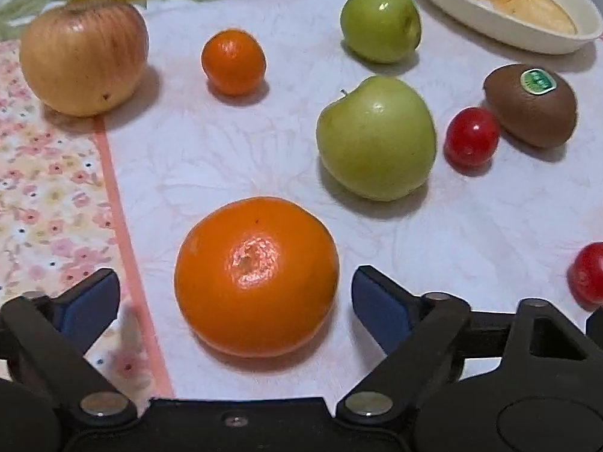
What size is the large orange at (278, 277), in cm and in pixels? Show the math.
Real size ≈ 5.4 cm
Edges: (175, 277), (338, 277)
Size in pixels = 338 - 175 = 163 px
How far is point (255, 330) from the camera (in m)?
0.134
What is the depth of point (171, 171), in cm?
22.0
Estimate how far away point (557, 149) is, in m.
0.229
